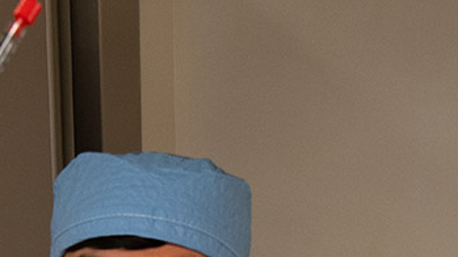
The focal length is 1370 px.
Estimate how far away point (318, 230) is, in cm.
166.1
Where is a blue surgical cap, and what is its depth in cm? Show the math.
Position in the image: (155, 207)
Edges: (55, 189), (249, 220)
Size in the image = √((249 - 55)² + (220 - 189)²) = 196 px
True size ≈ 16.5 cm
Distance = focal length · true size / size in the image = 1370 · 16.5 / 196 = 115.3 cm
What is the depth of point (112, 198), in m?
1.140
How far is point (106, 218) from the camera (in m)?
1.133
